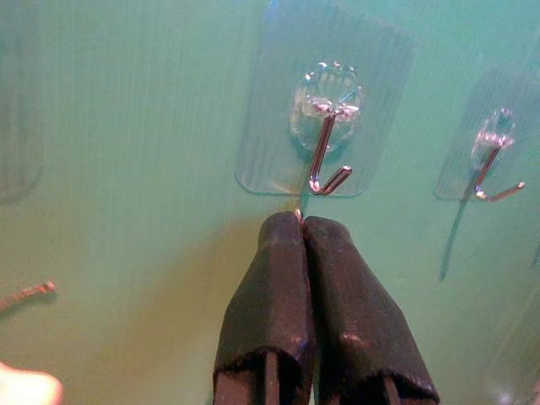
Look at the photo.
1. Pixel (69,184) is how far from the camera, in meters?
0.081m
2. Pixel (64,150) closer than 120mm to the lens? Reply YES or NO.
YES
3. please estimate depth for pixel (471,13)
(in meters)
0.110m
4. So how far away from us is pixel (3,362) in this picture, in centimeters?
9.5cm
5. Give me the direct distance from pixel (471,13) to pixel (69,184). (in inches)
5.1in
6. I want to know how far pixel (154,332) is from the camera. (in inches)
4.4in
